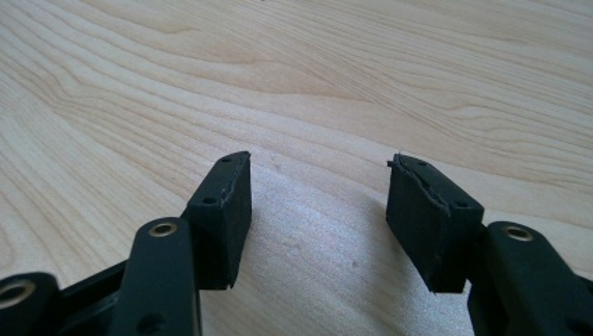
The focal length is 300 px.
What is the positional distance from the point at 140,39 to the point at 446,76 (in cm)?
16.5

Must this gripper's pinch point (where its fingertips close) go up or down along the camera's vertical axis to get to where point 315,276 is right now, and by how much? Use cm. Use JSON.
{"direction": "down", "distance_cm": 2.6}

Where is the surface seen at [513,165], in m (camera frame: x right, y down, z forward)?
(0.089, -0.001, 0.122)

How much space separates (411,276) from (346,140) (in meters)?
0.058

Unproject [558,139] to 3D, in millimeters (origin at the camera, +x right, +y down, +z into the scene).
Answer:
(114, -13, 130)

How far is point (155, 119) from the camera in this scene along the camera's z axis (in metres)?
0.134

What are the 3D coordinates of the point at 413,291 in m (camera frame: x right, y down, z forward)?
(0.037, 0.038, 0.094)

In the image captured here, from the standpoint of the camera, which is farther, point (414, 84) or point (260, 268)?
point (414, 84)

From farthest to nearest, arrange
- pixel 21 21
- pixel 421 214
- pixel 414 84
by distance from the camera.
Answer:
1. pixel 21 21
2. pixel 414 84
3. pixel 421 214

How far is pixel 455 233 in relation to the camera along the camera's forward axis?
6.8 cm

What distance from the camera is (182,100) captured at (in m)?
0.141

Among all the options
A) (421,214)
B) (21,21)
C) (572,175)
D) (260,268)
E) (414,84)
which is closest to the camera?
(421,214)

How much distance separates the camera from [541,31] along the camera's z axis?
17.7cm

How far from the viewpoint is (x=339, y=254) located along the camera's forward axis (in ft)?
0.332

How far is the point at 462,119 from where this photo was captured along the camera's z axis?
0.447 ft

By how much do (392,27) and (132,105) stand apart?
5.81 inches

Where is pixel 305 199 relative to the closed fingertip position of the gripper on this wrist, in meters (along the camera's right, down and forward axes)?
(-0.005, 0.003, 0.000)

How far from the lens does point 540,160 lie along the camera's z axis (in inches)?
4.88

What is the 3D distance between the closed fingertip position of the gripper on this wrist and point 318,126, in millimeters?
34

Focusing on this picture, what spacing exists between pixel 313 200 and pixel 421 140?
55 millimetres

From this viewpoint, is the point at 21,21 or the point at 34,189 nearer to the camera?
the point at 34,189

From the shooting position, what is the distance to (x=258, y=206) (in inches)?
4.35

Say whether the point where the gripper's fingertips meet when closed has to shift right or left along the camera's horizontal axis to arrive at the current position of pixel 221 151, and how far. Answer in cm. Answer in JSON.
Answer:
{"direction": "left", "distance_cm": 3.9}

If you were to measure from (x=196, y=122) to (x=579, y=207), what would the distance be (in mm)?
154

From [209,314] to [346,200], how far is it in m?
0.059

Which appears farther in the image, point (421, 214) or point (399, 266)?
point (399, 266)

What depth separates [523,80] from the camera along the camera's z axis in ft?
0.498
